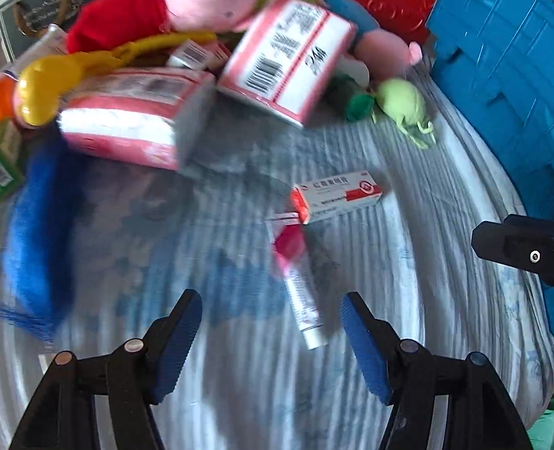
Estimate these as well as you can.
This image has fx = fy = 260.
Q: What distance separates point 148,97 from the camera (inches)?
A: Roughly 5.9 inches from the viewpoint.
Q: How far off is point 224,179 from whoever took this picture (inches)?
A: It's 7.8 inches away.
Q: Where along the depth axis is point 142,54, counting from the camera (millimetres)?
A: It's 170 millimetres away.
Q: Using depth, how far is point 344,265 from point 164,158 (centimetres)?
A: About 15.4 centimetres.
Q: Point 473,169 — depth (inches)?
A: The camera is 10.2 inches from point 473,169.
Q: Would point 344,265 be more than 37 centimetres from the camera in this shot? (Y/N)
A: N
